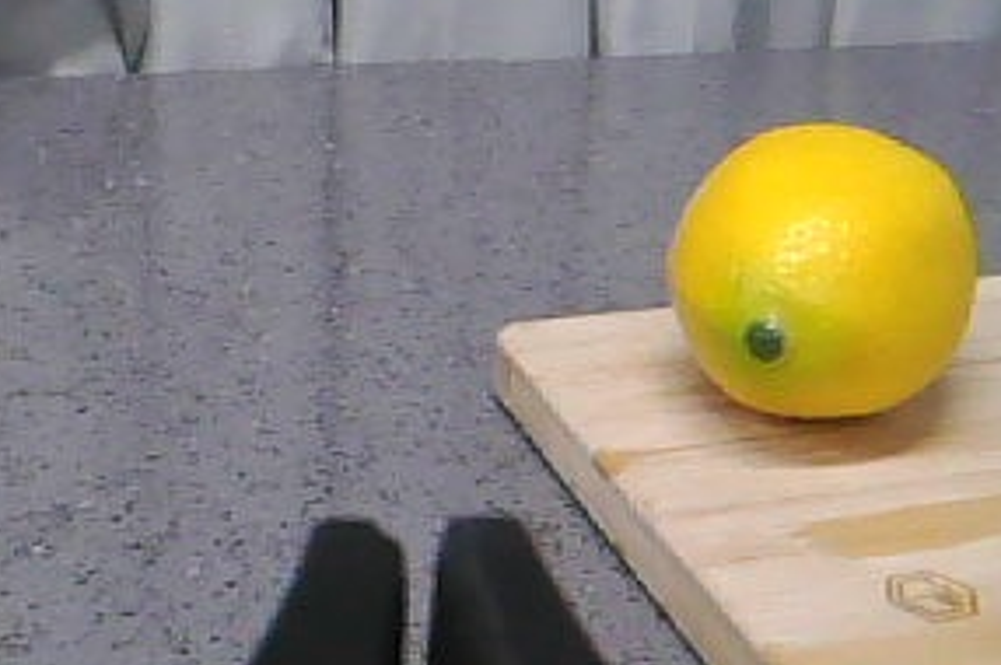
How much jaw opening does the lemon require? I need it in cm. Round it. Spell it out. Six centimetres.
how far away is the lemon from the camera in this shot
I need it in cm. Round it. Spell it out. Thirty-six centimetres.
